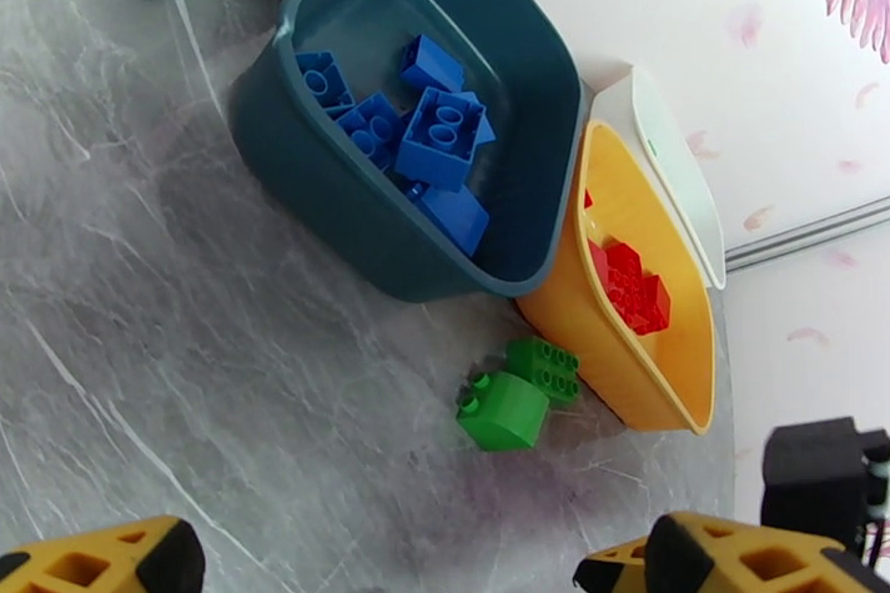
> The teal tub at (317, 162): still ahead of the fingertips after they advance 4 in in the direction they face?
yes
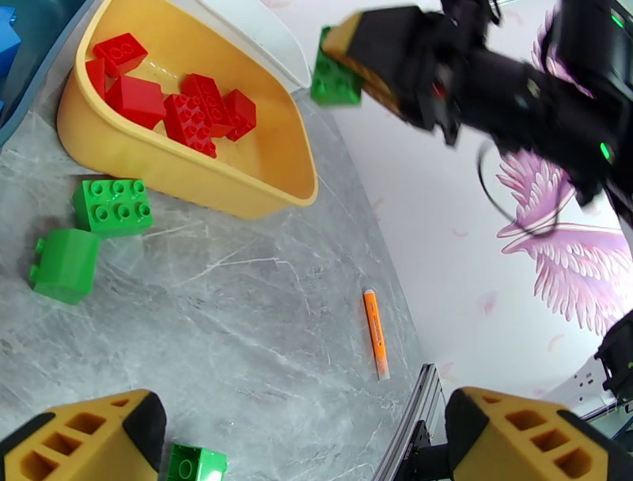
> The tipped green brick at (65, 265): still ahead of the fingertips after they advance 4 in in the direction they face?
no
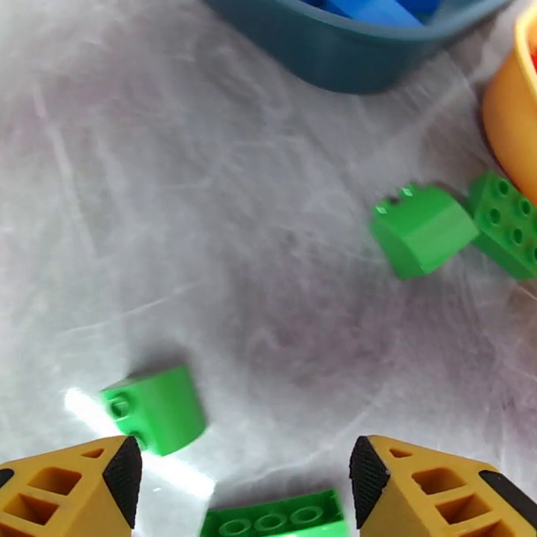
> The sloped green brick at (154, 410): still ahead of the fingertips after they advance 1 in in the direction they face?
yes
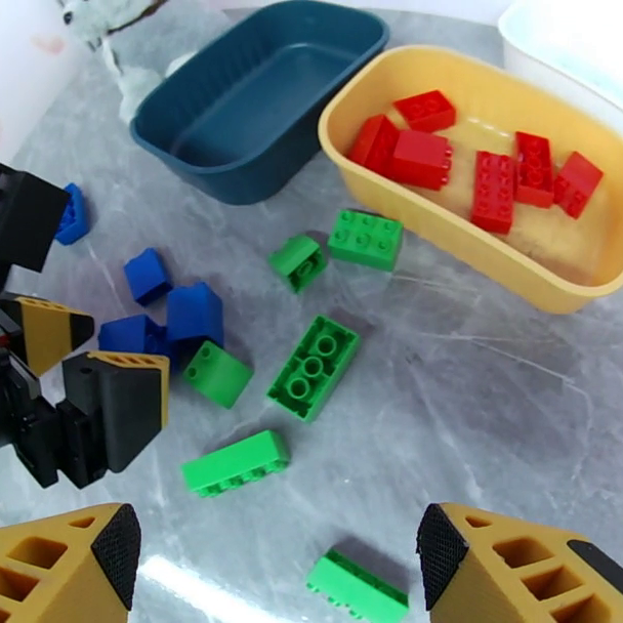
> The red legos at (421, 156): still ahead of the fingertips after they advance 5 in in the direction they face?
yes
